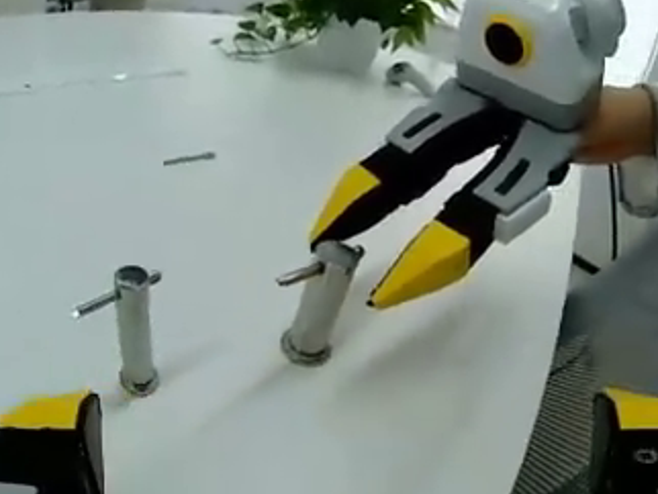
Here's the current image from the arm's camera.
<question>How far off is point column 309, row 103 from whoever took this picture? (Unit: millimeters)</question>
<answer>617 mm</answer>
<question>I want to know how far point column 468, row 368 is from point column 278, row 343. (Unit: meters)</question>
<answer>0.114 m</answer>
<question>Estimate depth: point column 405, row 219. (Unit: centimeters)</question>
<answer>38.5 cm</answer>
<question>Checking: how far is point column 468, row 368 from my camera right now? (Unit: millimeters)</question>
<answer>246 mm</answer>
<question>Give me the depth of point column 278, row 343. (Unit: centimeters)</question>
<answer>22.6 cm</answer>
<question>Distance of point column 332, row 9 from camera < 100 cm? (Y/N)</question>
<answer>Y</answer>
